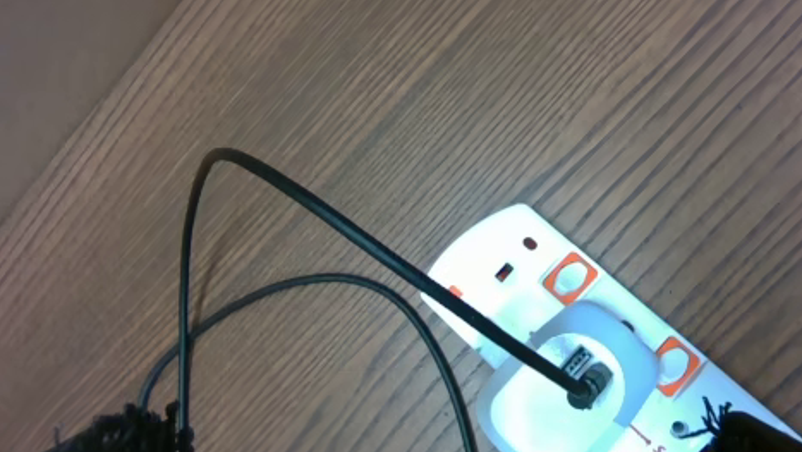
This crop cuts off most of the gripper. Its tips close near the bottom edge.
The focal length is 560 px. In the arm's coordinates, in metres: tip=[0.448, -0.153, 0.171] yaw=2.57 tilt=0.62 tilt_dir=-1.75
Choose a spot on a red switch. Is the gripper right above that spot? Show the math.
Red switch: pixel (675, 370)
Where the gripper would land: (530, 369)
Error right in the image ≈ 0.056 m
Error up in the image ≈ -0.002 m
Image right, in the arm's axes = (cos(yaw), sin(yaw)) = (cos(2.57), sin(2.57)) = (-0.841, 0.541)
Image up, in the arm's axes = (-sin(yaw), cos(yaw)) = (-0.541, -0.841)
Move = error right × image right + error up × image up = 0.056 × (-0.841, 0.541) + (-0.002) × (-0.541, -0.841) = (-0.046, 0.032) m
New position = tip + move = (0.448, -0.153) + (-0.046, 0.032) = (0.402, -0.121) m
Distance to move = √((-0.046)² + 0.032²) = 0.056 m
Lined up (within 0.02 m)? 0.056 ≥ 0.02, so no
